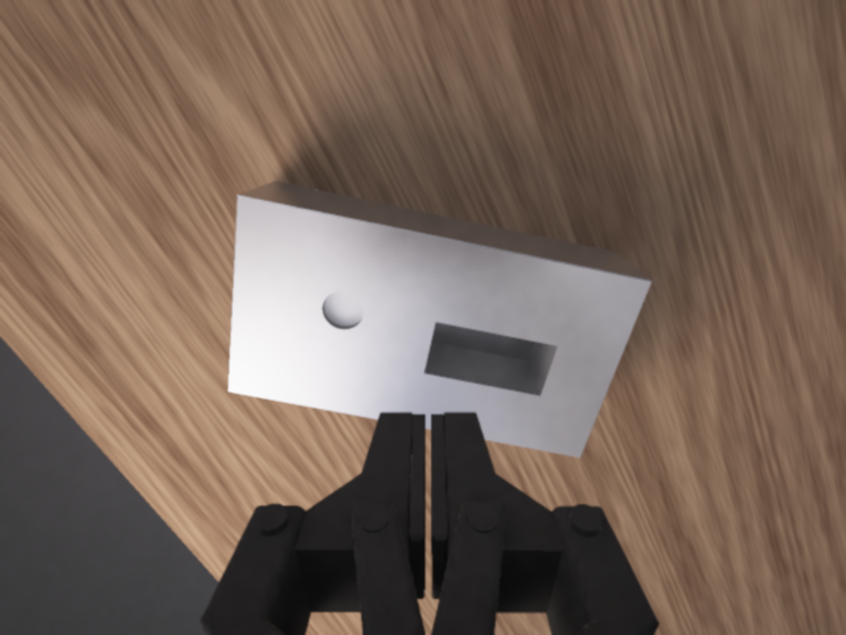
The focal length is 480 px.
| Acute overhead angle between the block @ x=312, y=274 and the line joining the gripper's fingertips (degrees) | 12 deg |
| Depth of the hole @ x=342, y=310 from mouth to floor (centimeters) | 0.4 cm |
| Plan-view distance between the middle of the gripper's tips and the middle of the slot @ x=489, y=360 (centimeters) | 4.0 cm |
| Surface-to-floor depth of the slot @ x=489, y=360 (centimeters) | 3.3 cm |
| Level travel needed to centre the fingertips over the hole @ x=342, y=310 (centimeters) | 3.9 cm |
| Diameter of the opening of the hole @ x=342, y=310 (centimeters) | 1.7 cm |
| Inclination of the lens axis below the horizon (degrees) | 67 deg |
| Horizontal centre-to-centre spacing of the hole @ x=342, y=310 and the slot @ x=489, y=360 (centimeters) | 6.4 cm |
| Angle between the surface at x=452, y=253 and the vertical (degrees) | 90 deg |
